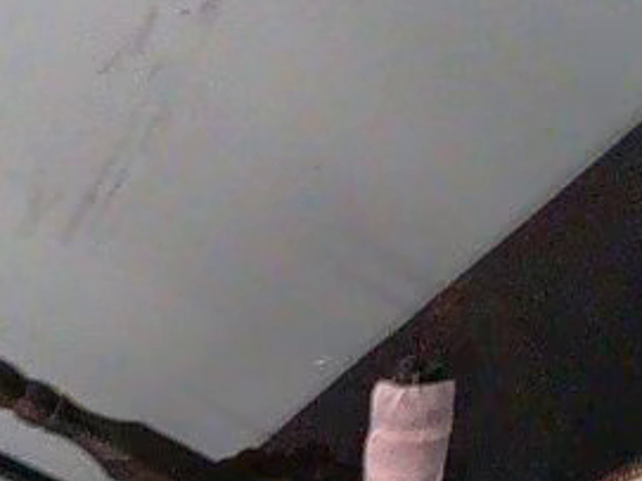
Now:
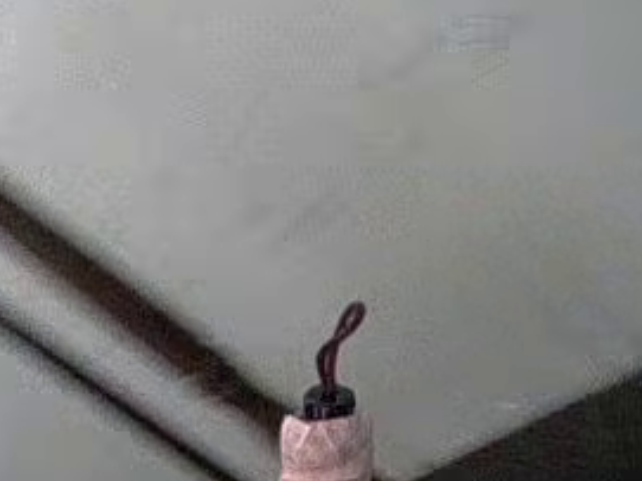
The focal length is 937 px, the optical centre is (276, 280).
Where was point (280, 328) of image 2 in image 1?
[91, 318]
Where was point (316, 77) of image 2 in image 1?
[57, 66]
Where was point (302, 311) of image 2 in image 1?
[106, 299]
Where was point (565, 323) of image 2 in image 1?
[347, 271]
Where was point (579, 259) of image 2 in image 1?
[342, 207]
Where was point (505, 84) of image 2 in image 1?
[230, 48]
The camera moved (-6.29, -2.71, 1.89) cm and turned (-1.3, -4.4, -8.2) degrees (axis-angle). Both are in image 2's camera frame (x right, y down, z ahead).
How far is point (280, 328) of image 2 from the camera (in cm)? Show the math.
In image 1: (91, 318)
Lens distortion: small
Corrected for the turn = (91, 318) rotated by (1.3, 4.4, 8.2) degrees = (163, 275)
Disparity in x = 163 − 280 = -117 px
Pixels from centre = 163 − 276 = -113 px
Depth = (focal length × move right − pixels from centre × move ahead) ÷ disparity = (937 × (-6.29) − (-113) × 1.89) ÷ (-117) = (-5893.73 − (-213.57)) ÷ (-117) = -5680.16 ÷ (-117) = 48.5 cm
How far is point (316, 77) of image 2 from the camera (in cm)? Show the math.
In image 1: (57, 66)
Lens distortion: small
Corrected for the turn = (57, 66) rotated by (1.3, 4.4, 8.2) degrees = (164, 23)
Disparity in x = 164 − 316 = -152 px
Pixels from centre = 164 − 276 = -112 px
Depth = (focal length × move right − pixels from centre × move ahead) ÷ disparity = (937 × (-6.29) − (-112) × 1.89) ÷ (-152) = (-5893.73 − (-211.68)) ÷ (-152) = -5682.05 ÷ (-152) = 37.4 cm
